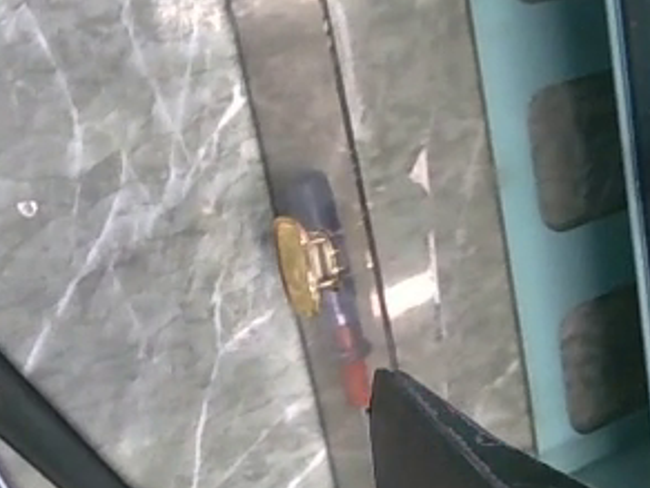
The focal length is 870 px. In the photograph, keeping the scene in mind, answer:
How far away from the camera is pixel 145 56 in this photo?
33.6 centimetres

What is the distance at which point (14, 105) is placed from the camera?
31.3cm

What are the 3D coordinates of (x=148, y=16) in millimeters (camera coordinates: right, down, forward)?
(-69, -88, 335)

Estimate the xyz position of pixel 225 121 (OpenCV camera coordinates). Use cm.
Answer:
(-4.1, -5.0, 35.6)

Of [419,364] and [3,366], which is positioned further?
[419,364]

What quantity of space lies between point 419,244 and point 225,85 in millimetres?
118

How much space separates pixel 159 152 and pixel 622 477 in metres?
0.279

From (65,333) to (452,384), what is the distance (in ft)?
0.626

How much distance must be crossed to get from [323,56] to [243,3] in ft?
0.206

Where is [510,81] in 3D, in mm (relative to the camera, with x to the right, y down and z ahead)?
(84, -75, 419)

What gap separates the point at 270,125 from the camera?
13.61 inches

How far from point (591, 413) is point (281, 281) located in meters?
0.191

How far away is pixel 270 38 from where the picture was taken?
0.325m

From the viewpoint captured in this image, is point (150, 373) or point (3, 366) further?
point (150, 373)

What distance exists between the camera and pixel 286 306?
14.88 inches

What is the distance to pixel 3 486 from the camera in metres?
0.318

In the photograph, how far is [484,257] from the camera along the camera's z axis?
427 millimetres

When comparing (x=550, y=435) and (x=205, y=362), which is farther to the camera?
(x=550, y=435)

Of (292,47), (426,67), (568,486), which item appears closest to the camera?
(568,486)

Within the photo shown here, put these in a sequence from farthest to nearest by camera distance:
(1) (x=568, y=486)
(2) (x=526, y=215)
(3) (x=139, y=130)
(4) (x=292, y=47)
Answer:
(2) (x=526, y=215) > (3) (x=139, y=130) > (4) (x=292, y=47) > (1) (x=568, y=486)

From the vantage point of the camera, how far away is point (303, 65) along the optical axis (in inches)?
12.07

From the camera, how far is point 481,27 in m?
0.408

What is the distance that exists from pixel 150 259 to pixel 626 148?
7.43 inches
